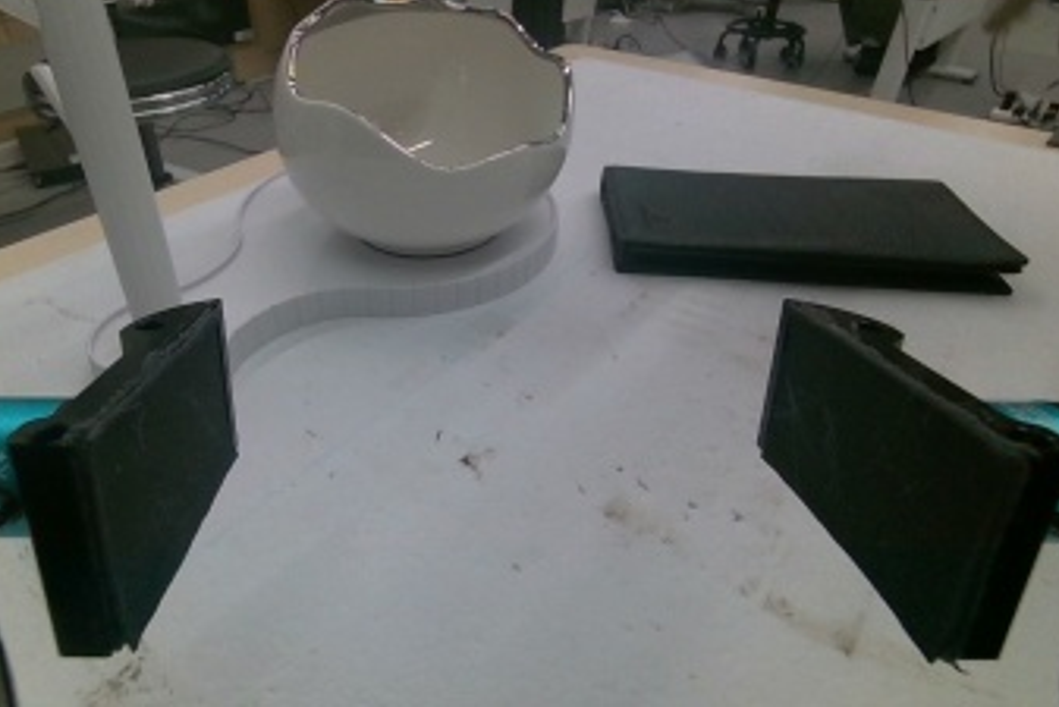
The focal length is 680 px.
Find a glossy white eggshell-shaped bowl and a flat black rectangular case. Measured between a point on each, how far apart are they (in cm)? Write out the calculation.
Glossy white eggshell-shaped bowl: at (425, 127), depth ~ 36.0 cm
Flat black rectangular case: at (799, 227), depth ~ 33.7 cm
Difference across the image ~ 19.4 cm
Depth difference = 36.0 - 33.7 = 2.3 cm
Straight-line distance = sqrt(difference across the image**2 + depth difference**2) = sqrt(19.4**2 + 2.3**2) = 19.5 cm
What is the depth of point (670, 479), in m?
0.229
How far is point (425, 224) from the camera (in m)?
0.287
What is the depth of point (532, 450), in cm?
24.0
